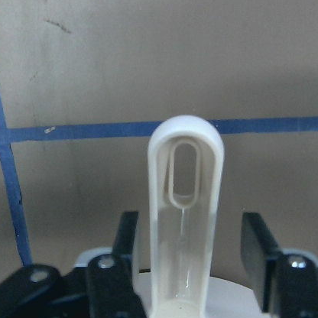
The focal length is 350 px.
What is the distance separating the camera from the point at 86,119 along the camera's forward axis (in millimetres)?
238

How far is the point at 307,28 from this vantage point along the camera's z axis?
21.2 centimetres

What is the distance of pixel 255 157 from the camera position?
23.5 cm

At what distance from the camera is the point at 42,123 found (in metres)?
0.242

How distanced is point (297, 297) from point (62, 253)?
209mm

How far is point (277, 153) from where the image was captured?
9.17 inches

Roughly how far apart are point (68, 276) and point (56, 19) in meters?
0.173

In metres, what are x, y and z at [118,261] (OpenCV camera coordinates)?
(-0.012, 0.030, 0.104)

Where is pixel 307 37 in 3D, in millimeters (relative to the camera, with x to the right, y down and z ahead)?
(91, -75, 213)

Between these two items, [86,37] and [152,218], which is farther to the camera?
[86,37]

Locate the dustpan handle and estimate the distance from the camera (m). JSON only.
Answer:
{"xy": [185, 189], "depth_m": 0.243}

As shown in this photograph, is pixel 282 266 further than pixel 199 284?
No

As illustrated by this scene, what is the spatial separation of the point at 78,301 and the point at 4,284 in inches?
0.81

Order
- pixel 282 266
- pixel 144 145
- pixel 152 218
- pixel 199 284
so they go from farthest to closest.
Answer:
pixel 144 145
pixel 199 284
pixel 152 218
pixel 282 266

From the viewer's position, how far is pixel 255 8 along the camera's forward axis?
212 mm

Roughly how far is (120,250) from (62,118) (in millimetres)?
148

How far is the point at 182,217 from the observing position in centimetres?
21.1

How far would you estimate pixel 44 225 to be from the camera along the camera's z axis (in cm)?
26.0
